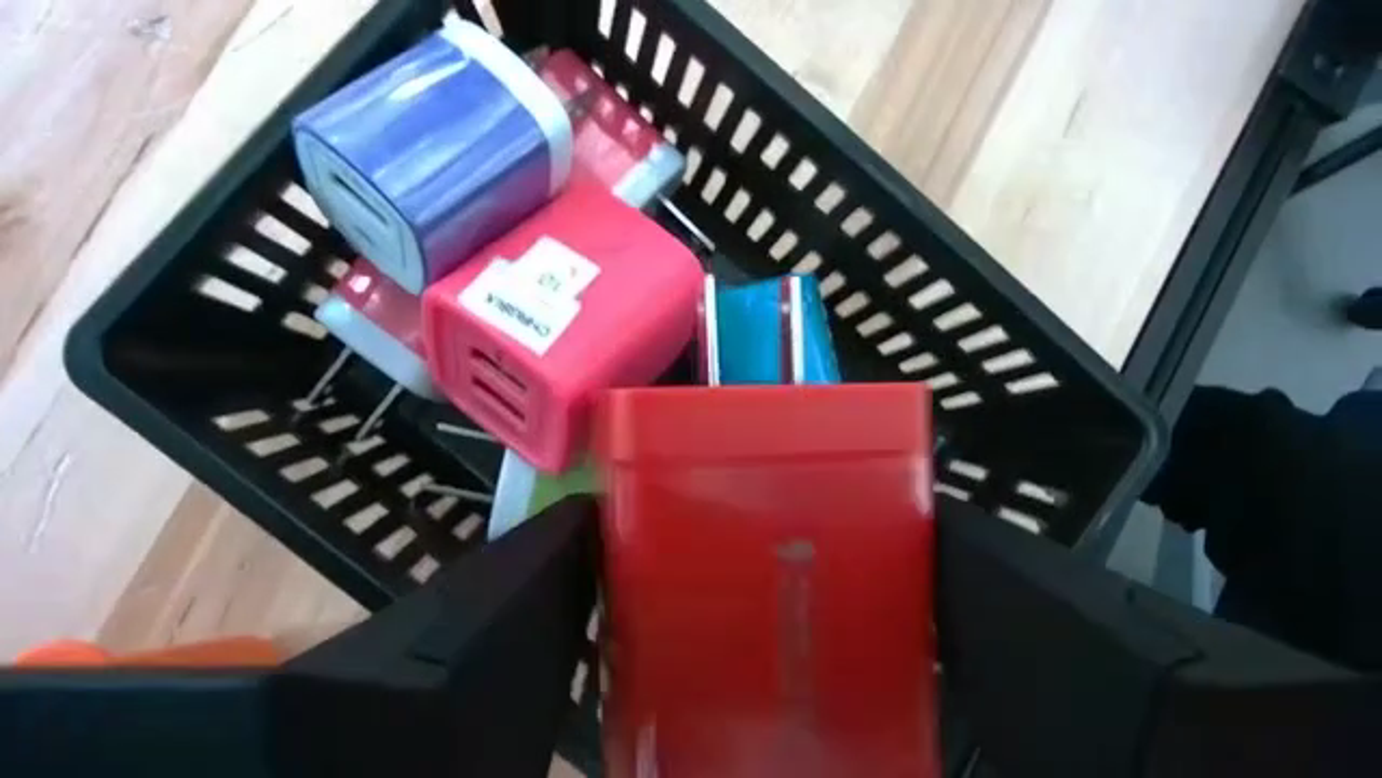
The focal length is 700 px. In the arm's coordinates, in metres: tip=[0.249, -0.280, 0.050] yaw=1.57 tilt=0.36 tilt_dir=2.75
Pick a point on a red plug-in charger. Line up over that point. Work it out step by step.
Red plug-in charger: pixel (558, 320)
Going straight down, the gripper lands at: (762, 518)
Offset right in the image ≈ -0.031 m
Offset up in the image ≈ 0.031 m
Image right, in the arm's axes = (cos(yaw), sin(yaw)) = (cos(1.57), sin(1.57)) = (0.001, 1.000)
Image up, in the arm's axes = (-sin(yaw), cos(yaw)) = (-1.000, 0.001)
Move = offset right × image right + offset up × image up = -0.031 × (0.001, 1.000) + 0.031 × (-1.000, 0.001) = (-0.031, -0.031) m
New position = tip + move = (0.249, -0.280) + (-0.031, -0.031) = (0.218, -0.311) m
Distance to move = √((-0.031)² + (-0.031)²) = 0.044 m
Lined up to begin with (within 0.02 m)? 0.044 ≥ 0.02, so no
